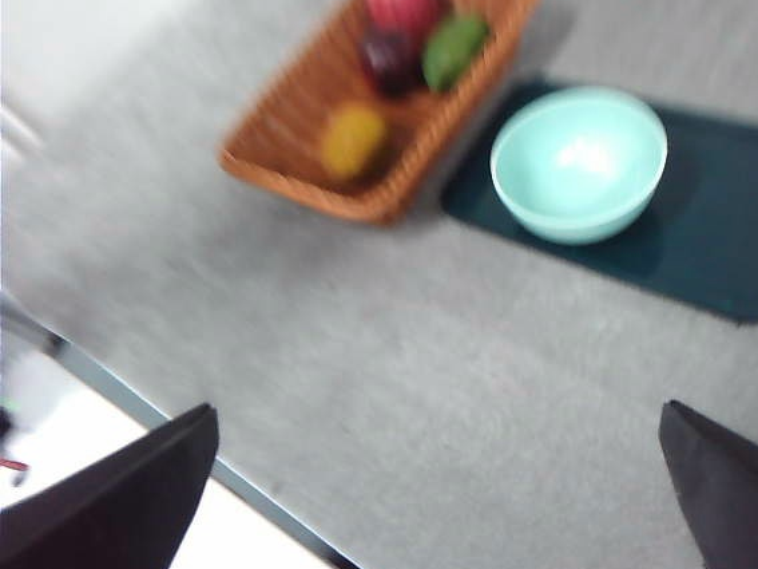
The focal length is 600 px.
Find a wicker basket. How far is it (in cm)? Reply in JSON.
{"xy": [272, 150], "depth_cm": 55.6}
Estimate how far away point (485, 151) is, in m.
0.519
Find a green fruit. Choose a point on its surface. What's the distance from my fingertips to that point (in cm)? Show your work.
Where the fingertips would meet: pixel (443, 421), depth: about 12.3 cm
Green fruit: pixel (459, 38), depth: about 51.8 cm
Forward = object depth - fingertip depth = 51.8 - 12.3 = 39.5 cm
Right of the fingertips: about 1.7 cm
Down from the fingertips: about -23.4 cm
Straight-line distance = sqrt(forward^2 + right^2 + down^2) = sqrt(39.5^2 + 1.7^2 + (-23.4)^2) = 45.9 cm
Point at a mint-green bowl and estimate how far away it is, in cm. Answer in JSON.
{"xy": [578, 158], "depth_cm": 47.0}
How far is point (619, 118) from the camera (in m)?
0.438
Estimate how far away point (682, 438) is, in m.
0.112
